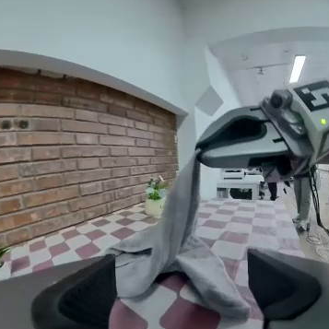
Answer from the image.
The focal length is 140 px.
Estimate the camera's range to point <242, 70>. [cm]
about 253.7cm
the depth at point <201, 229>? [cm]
about 43.4cm
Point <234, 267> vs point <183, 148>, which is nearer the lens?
point <234, 267>
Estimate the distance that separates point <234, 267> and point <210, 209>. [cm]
about 40.5cm
